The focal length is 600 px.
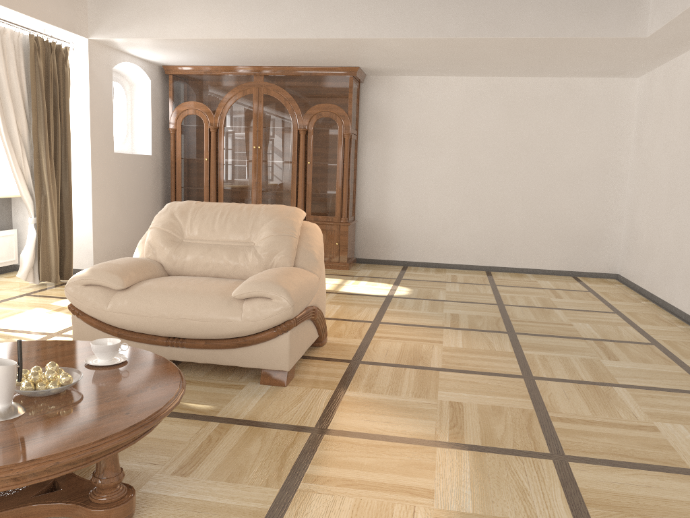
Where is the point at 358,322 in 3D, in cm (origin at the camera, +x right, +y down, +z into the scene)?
(10, 48, 453)

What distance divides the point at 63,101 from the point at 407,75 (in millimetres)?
3804

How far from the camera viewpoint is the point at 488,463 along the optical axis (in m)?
2.36

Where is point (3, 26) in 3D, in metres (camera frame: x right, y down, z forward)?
(-3.05, -2.07, 5.33)

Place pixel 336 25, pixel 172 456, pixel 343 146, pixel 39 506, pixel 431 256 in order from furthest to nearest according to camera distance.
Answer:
pixel 431 256, pixel 343 146, pixel 336 25, pixel 172 456, pixel 39 506

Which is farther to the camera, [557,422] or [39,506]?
[557,422]

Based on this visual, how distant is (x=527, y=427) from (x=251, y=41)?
14.2 feet

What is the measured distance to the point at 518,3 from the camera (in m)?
5.01

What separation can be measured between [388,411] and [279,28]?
12.7 ft

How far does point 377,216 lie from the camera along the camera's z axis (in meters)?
7.46

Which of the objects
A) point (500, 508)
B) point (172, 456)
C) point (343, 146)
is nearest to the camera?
point (500, 508)

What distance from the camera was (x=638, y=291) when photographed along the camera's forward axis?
624 centimetres

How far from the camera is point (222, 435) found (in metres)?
2.53

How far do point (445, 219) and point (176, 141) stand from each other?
340cm

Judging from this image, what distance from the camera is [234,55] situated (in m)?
6.29

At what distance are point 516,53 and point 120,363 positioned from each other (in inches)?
191

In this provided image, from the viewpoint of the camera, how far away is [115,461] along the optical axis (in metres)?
1.85

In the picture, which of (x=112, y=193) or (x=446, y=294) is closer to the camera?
(x=446, y=294)

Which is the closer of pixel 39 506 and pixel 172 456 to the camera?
pixel 39 506

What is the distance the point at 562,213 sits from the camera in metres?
7.07

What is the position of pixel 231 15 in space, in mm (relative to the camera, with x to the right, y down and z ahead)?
(-1034, -2219, 5444)

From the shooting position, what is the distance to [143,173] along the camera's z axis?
689cm

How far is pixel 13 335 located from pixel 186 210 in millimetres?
1396
